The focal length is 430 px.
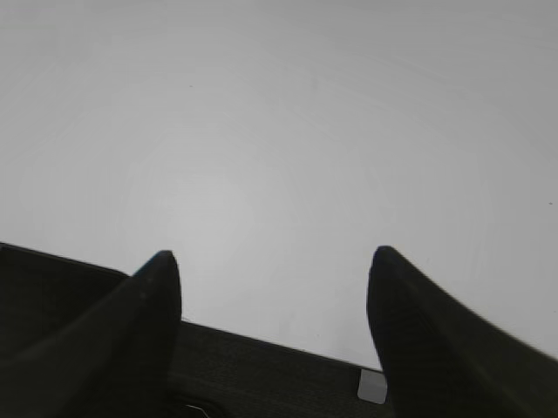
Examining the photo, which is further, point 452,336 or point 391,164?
point 391,164

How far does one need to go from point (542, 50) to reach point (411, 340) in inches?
16.93

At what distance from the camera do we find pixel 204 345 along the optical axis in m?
0.93

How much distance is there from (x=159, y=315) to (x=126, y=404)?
0.88 inches

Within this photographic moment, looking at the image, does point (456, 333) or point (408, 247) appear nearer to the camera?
point (456, 333)

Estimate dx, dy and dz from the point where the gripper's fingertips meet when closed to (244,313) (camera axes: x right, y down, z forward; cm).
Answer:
(-2.5, 6.2, 18.9)

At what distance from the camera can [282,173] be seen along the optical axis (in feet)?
1.18

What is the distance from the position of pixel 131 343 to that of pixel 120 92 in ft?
1.19

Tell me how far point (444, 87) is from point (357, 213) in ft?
0.51

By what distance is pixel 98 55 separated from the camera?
423 mm

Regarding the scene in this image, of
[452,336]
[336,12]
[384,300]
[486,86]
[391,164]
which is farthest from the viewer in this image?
[336,12]

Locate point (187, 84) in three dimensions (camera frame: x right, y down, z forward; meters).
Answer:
(-0.089, -0.102, 0.405)

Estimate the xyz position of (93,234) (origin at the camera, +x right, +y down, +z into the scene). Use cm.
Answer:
(-14.8, 3.3, 33.9)

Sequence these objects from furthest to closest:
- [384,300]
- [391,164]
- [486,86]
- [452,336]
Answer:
[486,86], [391,164], [384,300], [452,336]

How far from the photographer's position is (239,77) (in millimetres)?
409

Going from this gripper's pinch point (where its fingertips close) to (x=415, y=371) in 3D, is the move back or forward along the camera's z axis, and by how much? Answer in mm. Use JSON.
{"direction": "back", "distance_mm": 32}

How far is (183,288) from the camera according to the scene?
31.9 cm

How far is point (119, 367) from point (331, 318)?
24.6cm

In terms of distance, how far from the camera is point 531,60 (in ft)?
1.35

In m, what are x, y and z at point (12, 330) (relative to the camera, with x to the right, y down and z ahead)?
(-0.611, 0.313, 0.981)

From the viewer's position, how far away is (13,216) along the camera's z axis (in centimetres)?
34.7

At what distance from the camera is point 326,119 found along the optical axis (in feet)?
1.26

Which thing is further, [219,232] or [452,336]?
[219,232]

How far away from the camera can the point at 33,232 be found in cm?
34.1

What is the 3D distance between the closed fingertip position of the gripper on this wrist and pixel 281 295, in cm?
20.1

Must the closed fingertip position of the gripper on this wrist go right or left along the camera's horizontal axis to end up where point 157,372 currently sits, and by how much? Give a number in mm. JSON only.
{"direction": "left", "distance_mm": 28}

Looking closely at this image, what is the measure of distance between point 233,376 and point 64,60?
71.4 cm
